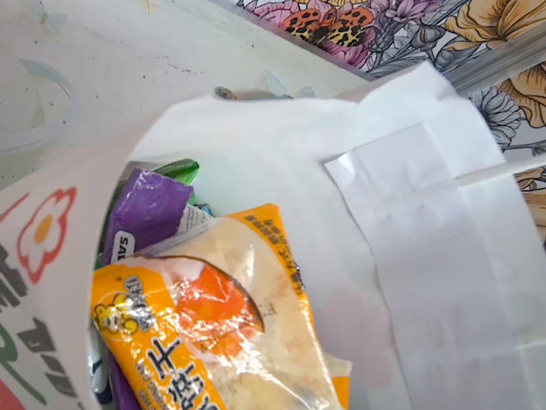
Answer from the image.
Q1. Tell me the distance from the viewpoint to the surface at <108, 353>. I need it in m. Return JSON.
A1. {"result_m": 0.120}

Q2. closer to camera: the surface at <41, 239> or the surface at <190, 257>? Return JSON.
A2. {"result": "surface at <41, 239>"}

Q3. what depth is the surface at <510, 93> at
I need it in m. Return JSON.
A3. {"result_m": 0.941}

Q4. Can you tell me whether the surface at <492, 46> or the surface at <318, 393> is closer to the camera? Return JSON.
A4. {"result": "surface at <318, 393>"}

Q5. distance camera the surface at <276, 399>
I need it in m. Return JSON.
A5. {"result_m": 0.152}

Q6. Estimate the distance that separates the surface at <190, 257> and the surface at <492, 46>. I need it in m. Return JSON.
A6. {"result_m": 0.905}

